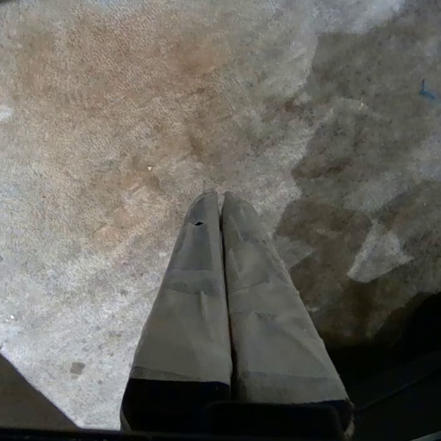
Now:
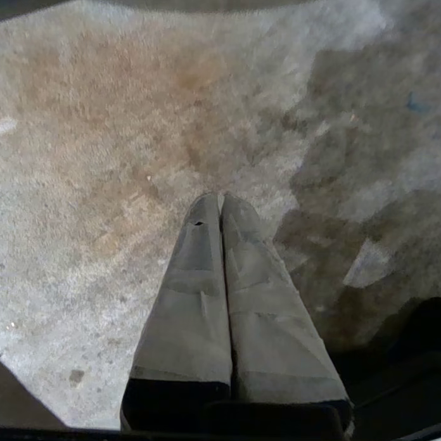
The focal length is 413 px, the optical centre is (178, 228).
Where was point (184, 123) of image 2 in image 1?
[185, 111]
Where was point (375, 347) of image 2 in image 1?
[380, 341]
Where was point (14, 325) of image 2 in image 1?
[14, 317]
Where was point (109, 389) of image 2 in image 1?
[110, 381]
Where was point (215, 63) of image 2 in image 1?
[219, 48]
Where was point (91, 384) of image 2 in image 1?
[92, 377]
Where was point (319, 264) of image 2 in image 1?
[324, 257]
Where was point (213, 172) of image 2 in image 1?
[216, 162]
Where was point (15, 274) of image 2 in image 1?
[14, 266]
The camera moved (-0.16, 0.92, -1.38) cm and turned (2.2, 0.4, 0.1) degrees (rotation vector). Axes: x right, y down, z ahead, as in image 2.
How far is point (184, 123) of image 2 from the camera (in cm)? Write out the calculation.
Same point in image 1: (185, 111)
Lens distortion: small
Corrected for the turn = (185, 111) rotated by (-2.2, -0.4, -0.1) degrees = (182, 128)
Disparity in y = 128 - 123 = 5 px, too small to triangulate
Depth by eye: about 47.0 cm
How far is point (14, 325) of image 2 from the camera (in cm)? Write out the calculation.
Same point in image 1: (14, 317)
Lens distortion: small
Corrected for the turn = (14, 317) rotated by (-2.2, -0.4, -0.1) degrees = (9, 334)
Disparity in y = 334 - 325 = 9 px, too small to triangulate
Depth by eye: about 53.9 cm
